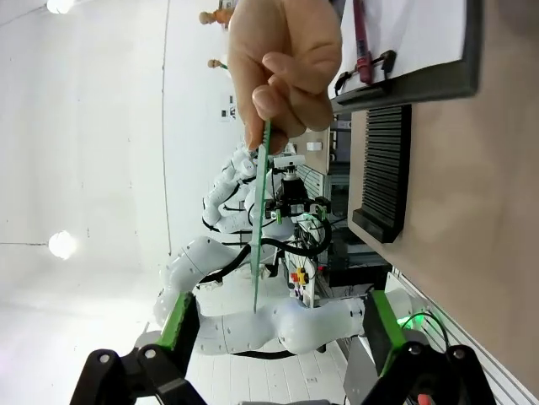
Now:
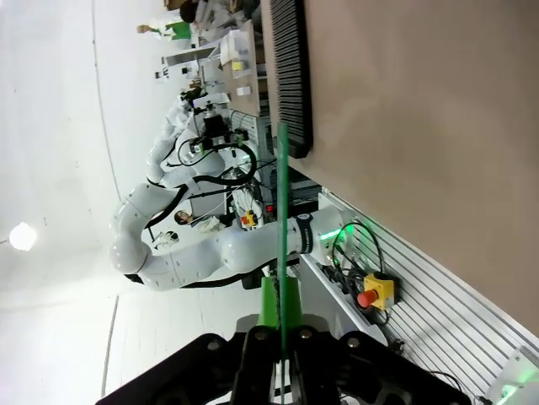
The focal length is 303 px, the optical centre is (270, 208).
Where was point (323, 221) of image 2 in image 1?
[391, 305]
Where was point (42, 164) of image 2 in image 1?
[95, 177]
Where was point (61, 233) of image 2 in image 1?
[102, 248]
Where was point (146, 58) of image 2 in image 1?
[214, 94]
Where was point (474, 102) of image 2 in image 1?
out of view
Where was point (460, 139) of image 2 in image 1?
out of view
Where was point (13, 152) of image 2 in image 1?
[67, 159]
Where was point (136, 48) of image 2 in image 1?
[205, 81]
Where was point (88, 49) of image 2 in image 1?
[158, 74]
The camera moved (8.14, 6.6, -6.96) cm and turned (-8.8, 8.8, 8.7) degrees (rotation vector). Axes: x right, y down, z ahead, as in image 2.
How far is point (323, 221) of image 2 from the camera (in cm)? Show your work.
In image 1: (391, 305)
Lens distortion: too large to triangulate
Depth by eye ≈ 93.4 cm
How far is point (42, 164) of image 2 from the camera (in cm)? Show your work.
In image 1: (95, 177)
Lens distortion: too large to triangulate
Depth by eye ≈ 406.6 cm
